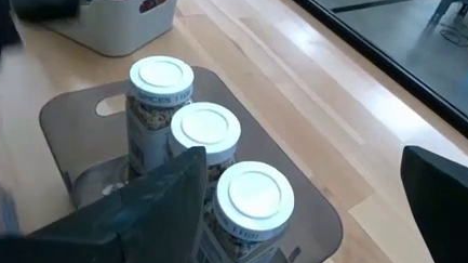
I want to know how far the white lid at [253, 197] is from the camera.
Depth: 19.6cm.

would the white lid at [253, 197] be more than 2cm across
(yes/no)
yes

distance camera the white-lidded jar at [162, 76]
25.2cm or so.

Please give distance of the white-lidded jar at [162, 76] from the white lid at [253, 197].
Estimated: 11.4cm.

